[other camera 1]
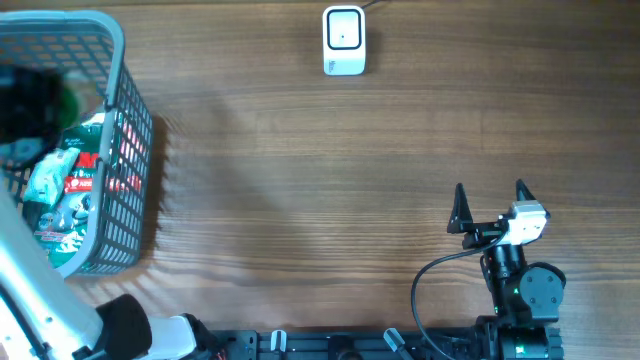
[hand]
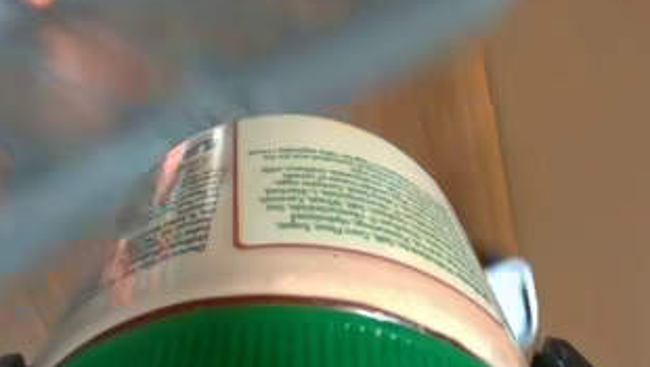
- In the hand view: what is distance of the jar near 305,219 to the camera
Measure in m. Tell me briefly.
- About 0.084 meters from the camera.
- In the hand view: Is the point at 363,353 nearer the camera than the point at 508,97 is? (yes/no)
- Yes.
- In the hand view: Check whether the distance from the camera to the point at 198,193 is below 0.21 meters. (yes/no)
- Yes.
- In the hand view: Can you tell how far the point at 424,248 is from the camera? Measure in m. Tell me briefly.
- 0.088 meters from the camera.
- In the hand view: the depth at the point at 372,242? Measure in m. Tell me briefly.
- Roughly 0.083 meters from the viewpoint.
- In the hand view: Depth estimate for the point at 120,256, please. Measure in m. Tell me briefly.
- About 0.088 meters.
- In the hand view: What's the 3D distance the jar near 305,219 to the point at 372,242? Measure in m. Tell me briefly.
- I get 0.009 meters.
